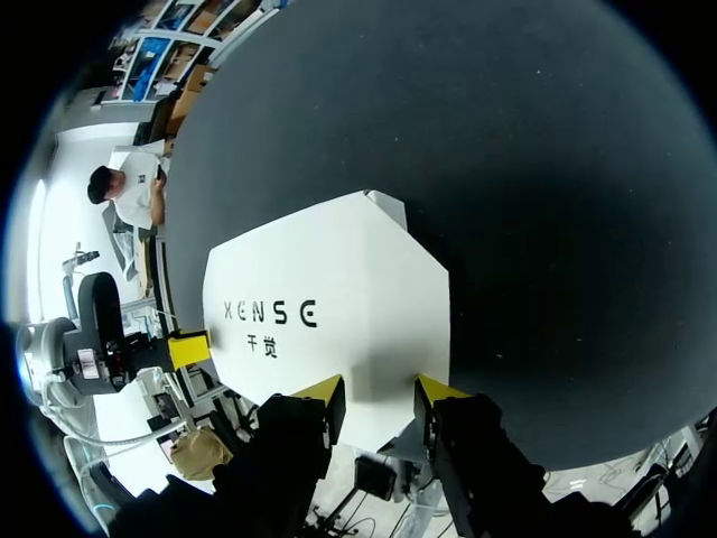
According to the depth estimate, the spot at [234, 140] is 229mm from the camera.
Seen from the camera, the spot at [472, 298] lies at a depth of 131mm.
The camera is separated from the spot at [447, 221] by 131mm.
